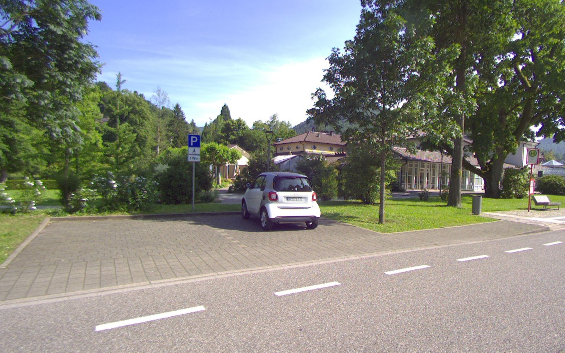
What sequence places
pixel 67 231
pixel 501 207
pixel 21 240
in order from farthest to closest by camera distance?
pixel 501 207 → pixel 67 231 → pixel 21 240

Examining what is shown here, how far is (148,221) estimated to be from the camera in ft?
29.3

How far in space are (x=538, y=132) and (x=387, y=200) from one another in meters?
24.9

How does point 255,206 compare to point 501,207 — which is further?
point 501,207

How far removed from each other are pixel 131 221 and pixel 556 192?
3369 cm

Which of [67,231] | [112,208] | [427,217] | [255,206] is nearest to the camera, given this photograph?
[67,231]

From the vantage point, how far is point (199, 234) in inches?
294

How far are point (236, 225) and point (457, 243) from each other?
5825mm

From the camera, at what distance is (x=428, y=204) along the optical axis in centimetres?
1574

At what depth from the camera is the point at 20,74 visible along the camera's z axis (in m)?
5.98

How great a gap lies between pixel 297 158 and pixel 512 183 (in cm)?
1792

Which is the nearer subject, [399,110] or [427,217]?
[399,110]

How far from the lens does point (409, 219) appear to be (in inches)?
429

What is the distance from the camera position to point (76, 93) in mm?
6081

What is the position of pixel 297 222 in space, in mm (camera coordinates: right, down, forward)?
(479, 1357, 9626)

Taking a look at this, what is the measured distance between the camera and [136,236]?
7120 millimetres

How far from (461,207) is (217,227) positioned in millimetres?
11969

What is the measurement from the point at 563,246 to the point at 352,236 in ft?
17.1

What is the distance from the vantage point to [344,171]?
1620 centimetres

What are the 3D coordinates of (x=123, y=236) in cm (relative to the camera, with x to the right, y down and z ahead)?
(-344, 126, 693)

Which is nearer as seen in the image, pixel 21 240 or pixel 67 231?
pixel 21 240

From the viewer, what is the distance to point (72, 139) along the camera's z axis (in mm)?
7066

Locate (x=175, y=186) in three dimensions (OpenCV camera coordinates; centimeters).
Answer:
(-432, 38, 1288)
